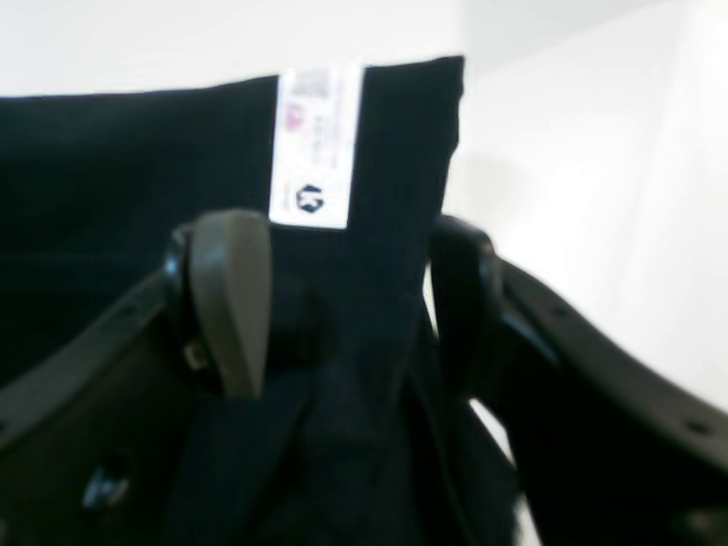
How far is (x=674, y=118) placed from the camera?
25.0cm

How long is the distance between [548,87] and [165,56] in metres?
0.190

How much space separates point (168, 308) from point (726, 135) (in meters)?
0.315

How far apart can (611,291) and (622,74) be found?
125 mm

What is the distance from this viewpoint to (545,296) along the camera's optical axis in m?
0.083

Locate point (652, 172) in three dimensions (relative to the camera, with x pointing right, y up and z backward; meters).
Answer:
(0.154, 0.054, -0.239)

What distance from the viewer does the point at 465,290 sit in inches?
3.57

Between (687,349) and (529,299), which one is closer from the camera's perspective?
(529,299)

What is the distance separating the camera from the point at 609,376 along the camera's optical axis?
0.064 meters

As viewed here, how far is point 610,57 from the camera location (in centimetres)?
24.8

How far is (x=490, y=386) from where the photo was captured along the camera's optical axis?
90mm

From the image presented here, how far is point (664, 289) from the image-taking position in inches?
8.92

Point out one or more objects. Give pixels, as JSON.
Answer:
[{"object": "white label", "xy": [314, 145]}]

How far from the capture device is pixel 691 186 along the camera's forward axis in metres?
0.244

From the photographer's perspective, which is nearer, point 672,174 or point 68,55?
point 68,55

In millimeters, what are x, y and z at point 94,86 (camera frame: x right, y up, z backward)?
(-113, 78, -179)

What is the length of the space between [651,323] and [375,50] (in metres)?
0.192

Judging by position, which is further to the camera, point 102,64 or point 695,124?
point 695,124
